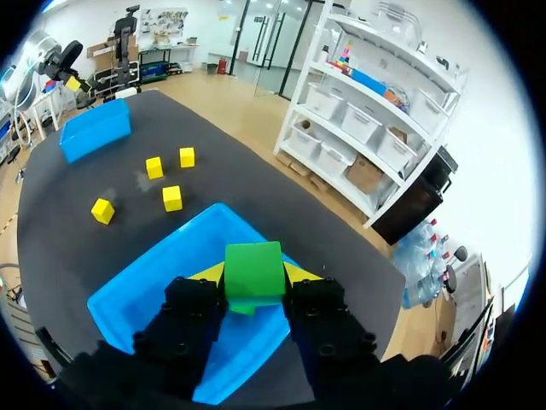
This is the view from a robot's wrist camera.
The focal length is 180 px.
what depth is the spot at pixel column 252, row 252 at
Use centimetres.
From the viewpoint of this photo, the spot at pixel column 252, row 252 is 10.4 cm away.
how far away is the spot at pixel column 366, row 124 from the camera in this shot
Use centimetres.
From where the picture was taken, the spot at pixel column 366, row 124 is about 104.7 cm away.
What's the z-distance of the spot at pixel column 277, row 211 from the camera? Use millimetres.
Seen from the camera, the spot at pixel column 277, row 211 lies at a depth of 347 mm.
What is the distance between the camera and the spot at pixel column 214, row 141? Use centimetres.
In this image, the depth of the spot at pixel column 214, row 141 is roughly 44.5 cm.
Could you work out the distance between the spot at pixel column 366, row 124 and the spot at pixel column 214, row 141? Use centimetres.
The 3D distance between the spot at pixel column 366, row 124 and the spot at pixel column 214, row 141 comes to 111.9 cm.
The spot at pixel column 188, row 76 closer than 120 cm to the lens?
Nope
